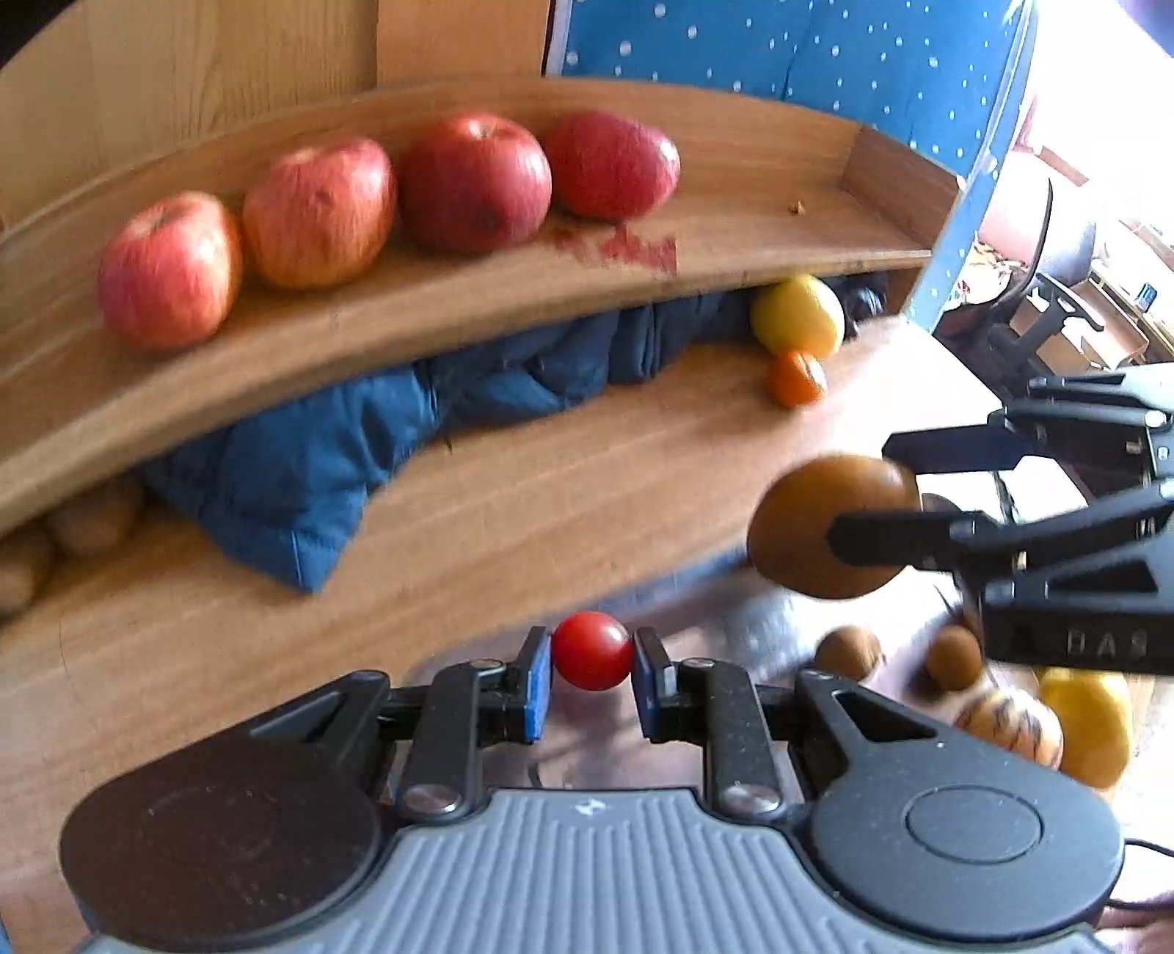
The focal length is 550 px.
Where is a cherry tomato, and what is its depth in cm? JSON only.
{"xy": [593, 650], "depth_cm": 14.5}
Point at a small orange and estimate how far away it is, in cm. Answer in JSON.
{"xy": [797, 379], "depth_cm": 27.6}
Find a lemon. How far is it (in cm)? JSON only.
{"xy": [797, 312], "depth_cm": 28.2}
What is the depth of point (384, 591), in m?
0.196
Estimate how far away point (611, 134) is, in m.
0.211
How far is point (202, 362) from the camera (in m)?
0.162
